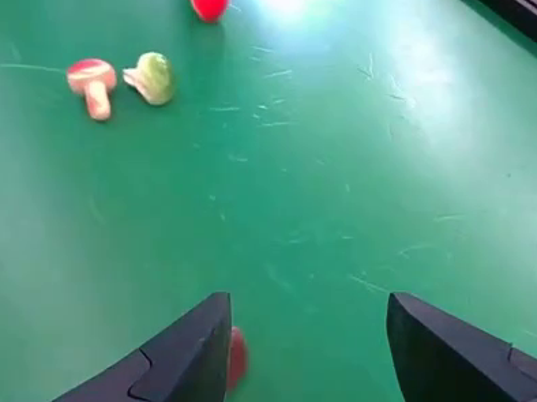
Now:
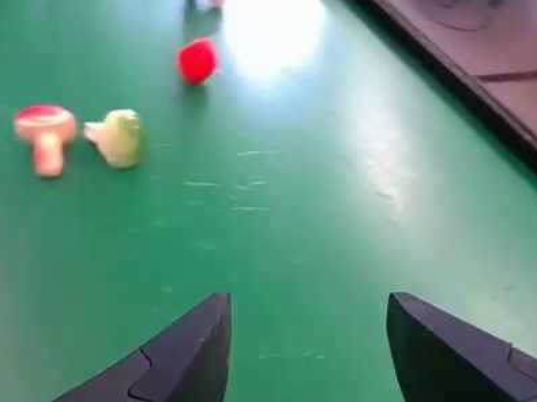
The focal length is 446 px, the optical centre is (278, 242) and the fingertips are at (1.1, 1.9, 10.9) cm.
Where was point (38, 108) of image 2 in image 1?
[83, 62]
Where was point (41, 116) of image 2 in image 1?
[87, 68]
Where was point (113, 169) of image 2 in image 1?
[152, 106]
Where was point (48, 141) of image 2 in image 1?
[96, 89]
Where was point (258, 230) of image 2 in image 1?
[284, 142]
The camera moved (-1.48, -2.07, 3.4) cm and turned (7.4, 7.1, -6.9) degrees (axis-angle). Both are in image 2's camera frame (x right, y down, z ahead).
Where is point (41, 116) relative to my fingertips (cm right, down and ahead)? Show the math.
Match in image 1: (87, 68)
Lens distortion: small, but the point shifts too little to triangulate reliably
Depth ≈ 22.1 cm
Right of the camera ≈ -11.9 cm
Down from the camera ≈ -6.3 cm
Offset = (right, down, depth) - fingertips = (-11.9, -6.3, 22.1) - (1.1, 1.9, 10.9) = (-13.0, -8.2, 11.2) cm
If I closed now, would that point be between the fingertips? no
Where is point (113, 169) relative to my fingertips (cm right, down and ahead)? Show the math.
Match in image 1: (152, 106)
Lens distortion: small
With the camera's turn undone = (152, 106) rotated by (-7.4, -7.1, 6.9) degrees = (110, 145)
Disparity in y = 145 - 169 = -24 px
Pixels from centre = 145 - 242 = -97 px
Depth = (focal length * move down - pixels from centre * move ahead) / disparity = (446 * (-2.07) - (-97) * 3.4) / (-24) = (-923.22 - (-329.8)) / (-24) = -593.42 / (-24) = 24.7 cm
Right of the camera = (x - centre x) * depth / focal length = (113 - 278) * 24.7 / 446 = -9.1 cm
Down from the camera = (y - centre y) * depth / focal length = (169 - 242) * 24.7 / 446 = -4.0 cm
Offset = (right, down, depth) - fingertips = (-9.1, -4.0, 24.7) - (1.1, 1.9, 10.9) = (-10.2, -5.9, 13.8) cm
If I closed now, would that point be between the fingertips? no
